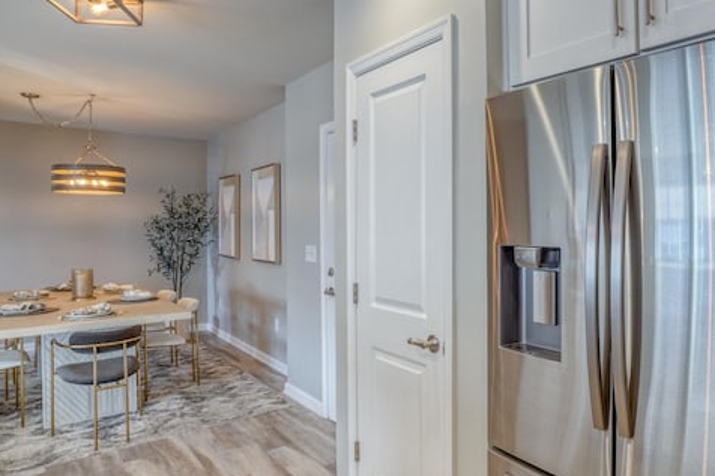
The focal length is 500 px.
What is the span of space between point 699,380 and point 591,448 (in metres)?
0.35

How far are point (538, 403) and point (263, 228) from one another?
392cm

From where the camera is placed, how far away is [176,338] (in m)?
4.46

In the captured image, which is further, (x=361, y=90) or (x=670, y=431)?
(x=361, y=90)

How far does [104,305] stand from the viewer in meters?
3.67

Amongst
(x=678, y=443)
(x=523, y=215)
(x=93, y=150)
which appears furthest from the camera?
(x=93, y=150)

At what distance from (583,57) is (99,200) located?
19.6 feet

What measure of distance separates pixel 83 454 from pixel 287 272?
6.04 ft

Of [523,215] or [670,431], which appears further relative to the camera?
[523,215]

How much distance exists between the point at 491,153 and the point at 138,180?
562 cm

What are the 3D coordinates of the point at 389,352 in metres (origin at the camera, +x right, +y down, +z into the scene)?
(0.14, 0.48, 2.12)

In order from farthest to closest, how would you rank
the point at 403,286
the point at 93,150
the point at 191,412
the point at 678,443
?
the point at 93,150, the point at 191,412, the point at 403,286, the point at 678,443

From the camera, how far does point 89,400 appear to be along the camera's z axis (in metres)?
3.76

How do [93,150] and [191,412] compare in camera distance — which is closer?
[191,412]

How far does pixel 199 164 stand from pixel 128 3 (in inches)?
168

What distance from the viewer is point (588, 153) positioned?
1.30 meters

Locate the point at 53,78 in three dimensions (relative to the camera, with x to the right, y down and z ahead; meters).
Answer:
(-2.32, -1.22, 3.96)

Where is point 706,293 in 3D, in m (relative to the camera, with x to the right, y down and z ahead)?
(0.78, 0.12, 1.08)

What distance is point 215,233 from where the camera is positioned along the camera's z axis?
653 cm

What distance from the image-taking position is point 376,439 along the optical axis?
221 cm

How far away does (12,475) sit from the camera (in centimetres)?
294

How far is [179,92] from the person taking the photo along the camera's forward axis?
4377 mm

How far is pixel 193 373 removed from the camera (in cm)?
475
